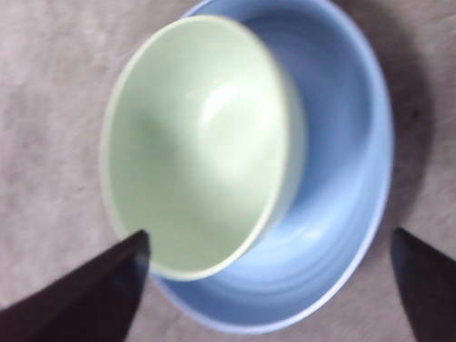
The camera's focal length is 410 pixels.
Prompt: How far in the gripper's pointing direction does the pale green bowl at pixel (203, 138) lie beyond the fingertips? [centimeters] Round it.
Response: 16

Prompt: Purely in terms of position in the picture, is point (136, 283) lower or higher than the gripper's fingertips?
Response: Lower

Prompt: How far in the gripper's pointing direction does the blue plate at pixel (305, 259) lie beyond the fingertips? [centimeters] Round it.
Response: 9

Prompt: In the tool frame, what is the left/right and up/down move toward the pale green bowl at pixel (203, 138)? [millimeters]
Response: left by 45, then down by 25

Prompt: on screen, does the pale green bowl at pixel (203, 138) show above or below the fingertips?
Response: Above

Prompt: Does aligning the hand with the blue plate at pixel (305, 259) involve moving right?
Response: Yes

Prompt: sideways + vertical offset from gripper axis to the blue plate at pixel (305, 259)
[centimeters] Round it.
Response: right by 2, then down by 8

